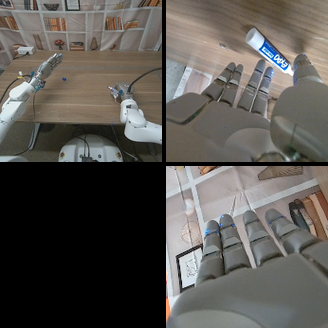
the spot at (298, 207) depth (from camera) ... 58.0 cm.
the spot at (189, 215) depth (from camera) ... 64.5 cm.
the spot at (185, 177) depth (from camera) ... 68.0 cm.
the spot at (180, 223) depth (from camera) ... 64.8 cm.
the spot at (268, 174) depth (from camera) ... 61.3 cm.
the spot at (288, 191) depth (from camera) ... 59.3 cm.
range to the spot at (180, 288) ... 60.4 cm.
